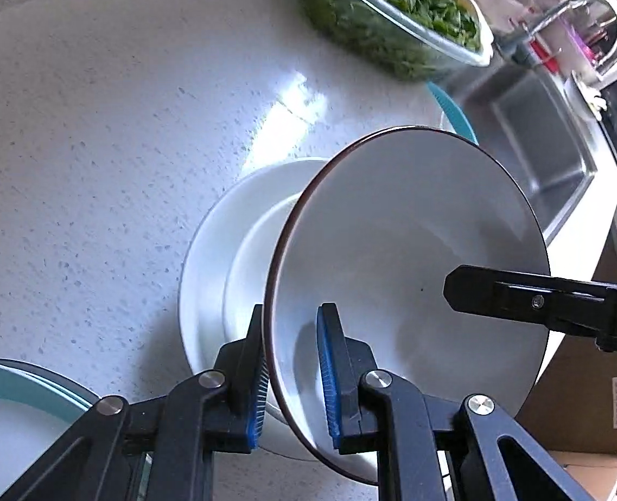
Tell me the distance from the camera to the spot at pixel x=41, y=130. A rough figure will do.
Depth: 17 cm.
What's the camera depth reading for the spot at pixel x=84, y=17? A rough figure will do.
Depth: 21 cm.
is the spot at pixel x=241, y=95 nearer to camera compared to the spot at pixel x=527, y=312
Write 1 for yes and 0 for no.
0
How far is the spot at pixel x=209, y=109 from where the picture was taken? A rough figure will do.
Estimated at 23 cm.
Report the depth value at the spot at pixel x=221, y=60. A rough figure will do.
It's about 25 cm away.
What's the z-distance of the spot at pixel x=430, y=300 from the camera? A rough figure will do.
Estimated at 15 cm.
